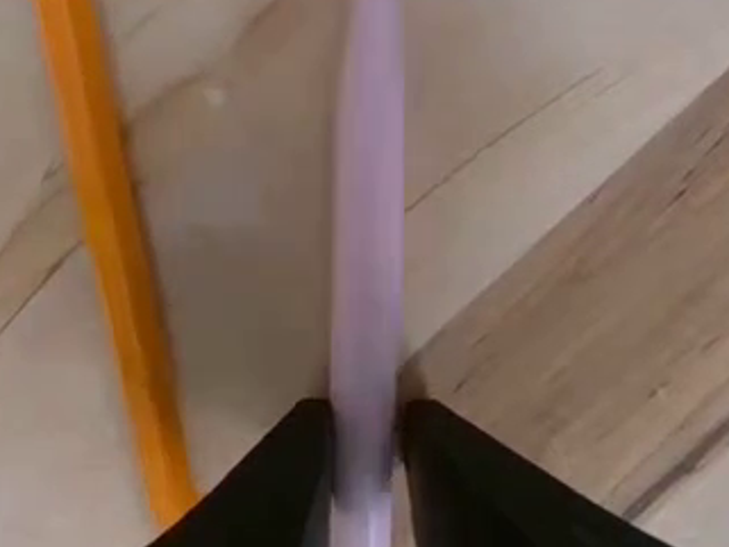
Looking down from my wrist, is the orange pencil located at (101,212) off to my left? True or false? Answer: True
